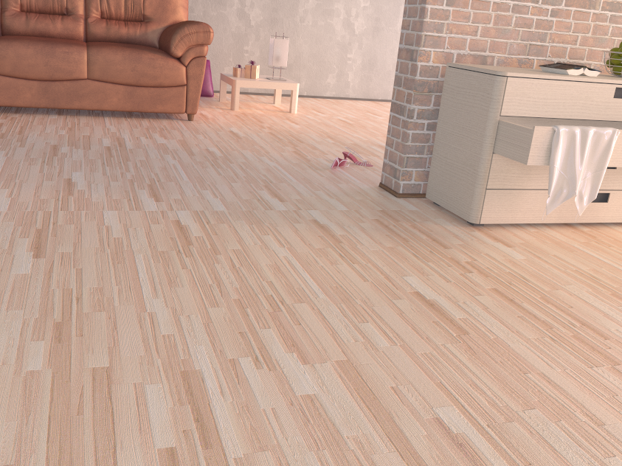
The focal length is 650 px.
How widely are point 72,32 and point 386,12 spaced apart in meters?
3.17

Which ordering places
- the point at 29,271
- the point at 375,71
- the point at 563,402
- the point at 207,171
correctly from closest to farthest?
the point at 563,402 < the point at 29,271 < the point at 207,171 < the point at 375,71

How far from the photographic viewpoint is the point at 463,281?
207 centimetres

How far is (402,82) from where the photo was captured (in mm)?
2965

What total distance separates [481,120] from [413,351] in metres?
1.30

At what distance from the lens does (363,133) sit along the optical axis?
4.68 meters

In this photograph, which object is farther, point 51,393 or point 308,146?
point 308,146

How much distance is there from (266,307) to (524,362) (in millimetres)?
662

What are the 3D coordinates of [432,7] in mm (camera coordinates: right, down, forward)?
(508, -943, 2778)

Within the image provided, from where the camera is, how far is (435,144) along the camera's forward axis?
2904 mm

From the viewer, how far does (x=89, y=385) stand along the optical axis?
1301mm

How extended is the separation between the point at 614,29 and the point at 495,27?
0.64 meters

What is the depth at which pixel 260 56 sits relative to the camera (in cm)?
626

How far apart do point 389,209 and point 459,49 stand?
0.76 metres

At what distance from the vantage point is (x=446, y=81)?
2.81 m

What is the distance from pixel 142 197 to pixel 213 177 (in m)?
0.50

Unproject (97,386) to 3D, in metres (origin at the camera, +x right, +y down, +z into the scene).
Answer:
(-0.43, 0.31, 1.30)

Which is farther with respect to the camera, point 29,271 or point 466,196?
point 466,196

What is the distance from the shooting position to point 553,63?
120 inches

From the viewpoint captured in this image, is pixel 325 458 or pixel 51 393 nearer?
pixel 325 458

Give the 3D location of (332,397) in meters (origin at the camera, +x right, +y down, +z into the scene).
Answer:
(0.04, 0.34, 1.35)

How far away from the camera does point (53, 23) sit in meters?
4.56

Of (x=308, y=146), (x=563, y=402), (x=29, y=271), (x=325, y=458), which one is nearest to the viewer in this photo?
(x=325, y=458)
